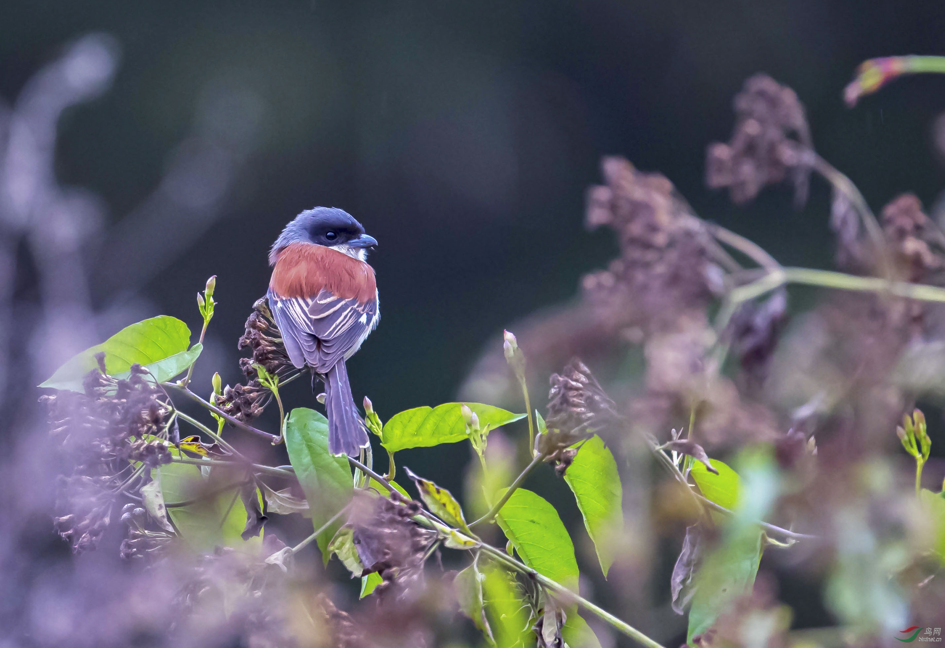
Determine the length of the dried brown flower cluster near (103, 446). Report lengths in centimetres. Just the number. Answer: 13
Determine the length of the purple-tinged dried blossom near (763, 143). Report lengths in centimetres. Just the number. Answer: 7
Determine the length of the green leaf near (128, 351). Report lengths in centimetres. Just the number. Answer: 12
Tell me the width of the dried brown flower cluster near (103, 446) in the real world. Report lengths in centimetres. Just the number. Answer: 8
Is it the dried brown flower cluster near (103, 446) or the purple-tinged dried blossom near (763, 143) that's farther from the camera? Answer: dried brown flower cluster
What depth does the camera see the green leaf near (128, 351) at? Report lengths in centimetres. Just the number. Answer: 99
